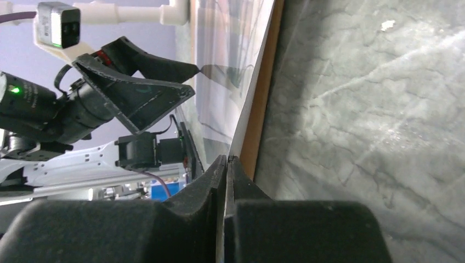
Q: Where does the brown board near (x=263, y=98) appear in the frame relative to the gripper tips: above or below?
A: above
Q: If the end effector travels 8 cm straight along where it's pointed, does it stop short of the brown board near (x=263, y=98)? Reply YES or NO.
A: NO
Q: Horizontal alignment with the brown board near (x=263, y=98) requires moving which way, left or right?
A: right
